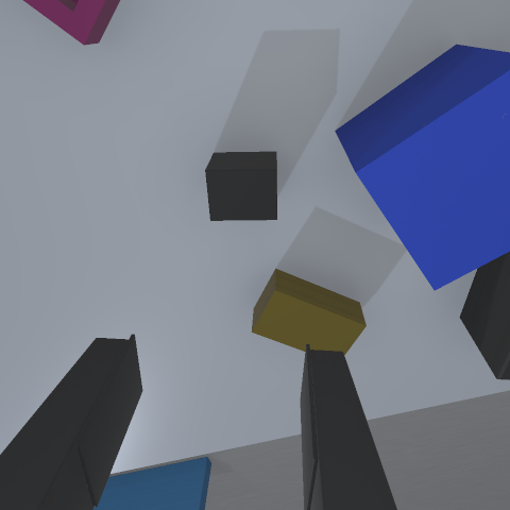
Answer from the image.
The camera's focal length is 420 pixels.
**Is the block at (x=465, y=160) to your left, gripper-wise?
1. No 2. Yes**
1

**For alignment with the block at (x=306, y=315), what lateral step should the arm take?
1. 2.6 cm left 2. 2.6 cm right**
2

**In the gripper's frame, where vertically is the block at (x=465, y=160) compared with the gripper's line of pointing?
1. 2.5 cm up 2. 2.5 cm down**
1

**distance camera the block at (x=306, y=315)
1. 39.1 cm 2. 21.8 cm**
2

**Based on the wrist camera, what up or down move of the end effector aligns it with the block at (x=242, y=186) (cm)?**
0.5 cm up

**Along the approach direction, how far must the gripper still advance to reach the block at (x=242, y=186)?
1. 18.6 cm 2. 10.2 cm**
2

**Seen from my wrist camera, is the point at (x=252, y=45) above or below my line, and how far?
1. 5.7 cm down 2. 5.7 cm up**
2

